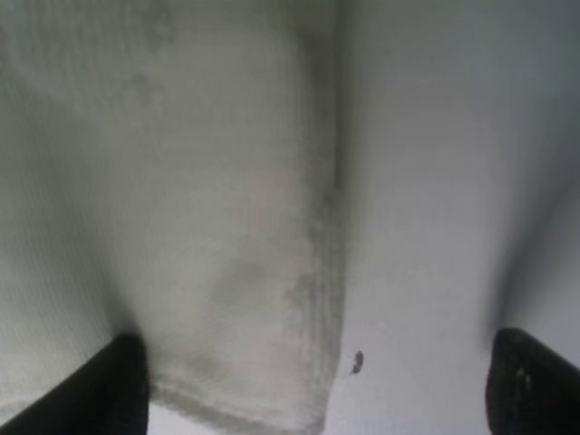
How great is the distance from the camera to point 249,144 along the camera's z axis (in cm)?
9.9

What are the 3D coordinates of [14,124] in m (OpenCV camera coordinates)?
(-0.048, -0.017, 0.096)

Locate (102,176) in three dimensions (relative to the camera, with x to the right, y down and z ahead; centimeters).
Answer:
(-3.5, -0.8, 10.0)

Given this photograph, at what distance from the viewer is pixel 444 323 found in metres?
0.12

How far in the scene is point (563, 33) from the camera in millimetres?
94

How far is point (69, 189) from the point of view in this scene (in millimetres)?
101

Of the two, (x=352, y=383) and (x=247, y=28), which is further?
(x=352, y=383)

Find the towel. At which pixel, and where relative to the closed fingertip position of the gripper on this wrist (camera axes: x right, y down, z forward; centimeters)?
(209, 208), offset (-2.0, -3.2, -2.0)

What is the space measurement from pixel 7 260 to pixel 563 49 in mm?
109

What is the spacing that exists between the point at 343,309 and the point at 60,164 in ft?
0.20

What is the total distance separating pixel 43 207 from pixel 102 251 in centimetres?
1.3

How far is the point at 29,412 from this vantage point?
8.9 cm

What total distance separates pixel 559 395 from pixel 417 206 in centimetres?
4.1

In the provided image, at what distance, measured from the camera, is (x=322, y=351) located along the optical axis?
0.396ft

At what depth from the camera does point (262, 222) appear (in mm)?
106

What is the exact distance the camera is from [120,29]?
8.9 cm
